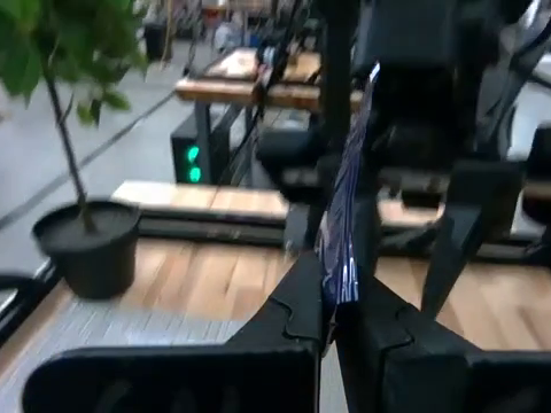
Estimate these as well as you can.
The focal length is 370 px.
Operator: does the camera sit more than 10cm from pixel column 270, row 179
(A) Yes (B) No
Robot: (A) Yes
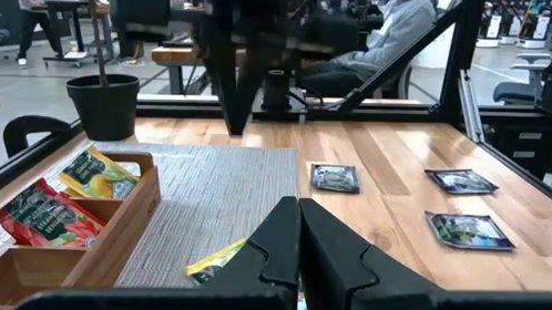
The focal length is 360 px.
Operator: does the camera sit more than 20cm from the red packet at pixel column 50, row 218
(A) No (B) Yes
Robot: (B) Yes
